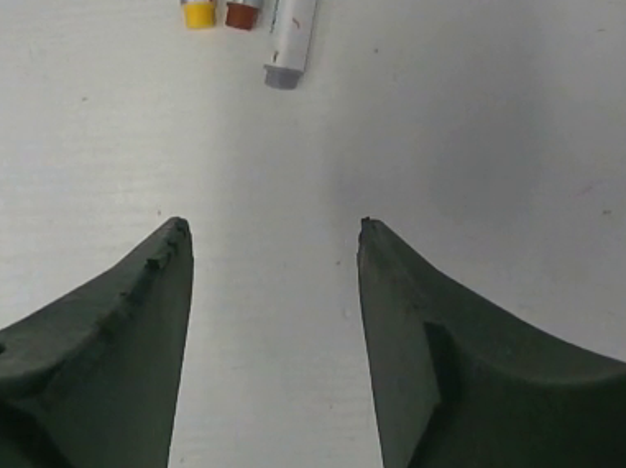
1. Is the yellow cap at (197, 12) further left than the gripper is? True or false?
true
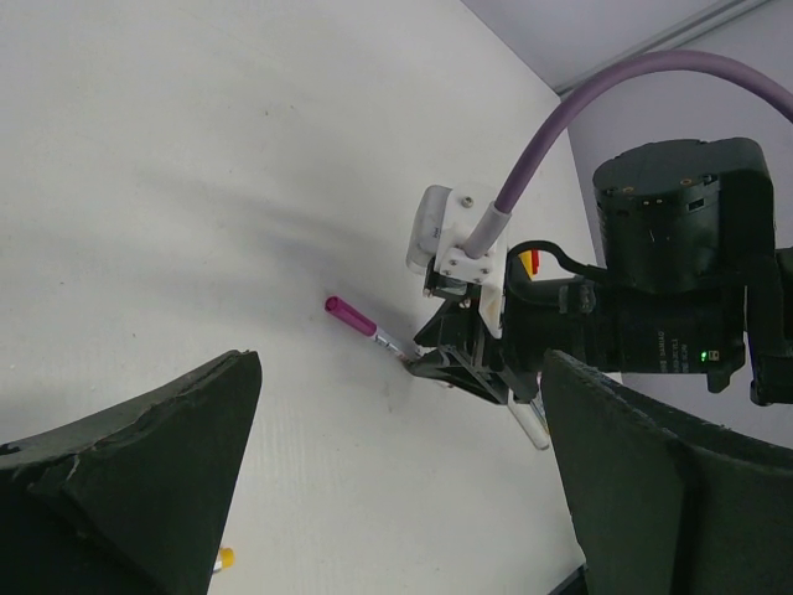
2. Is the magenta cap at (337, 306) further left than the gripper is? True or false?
true
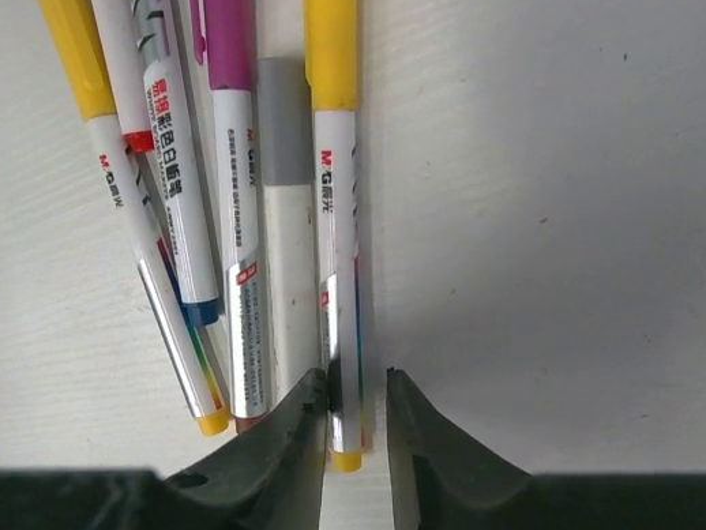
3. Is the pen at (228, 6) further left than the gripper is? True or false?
true
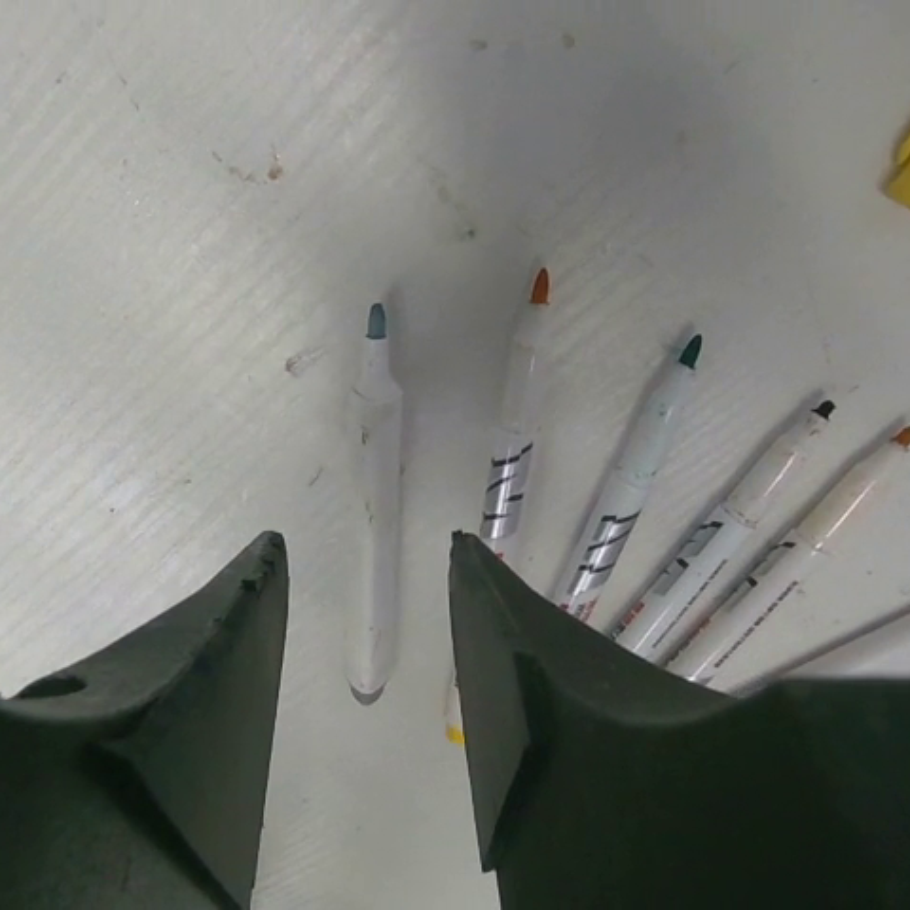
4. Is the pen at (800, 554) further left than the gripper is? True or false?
false
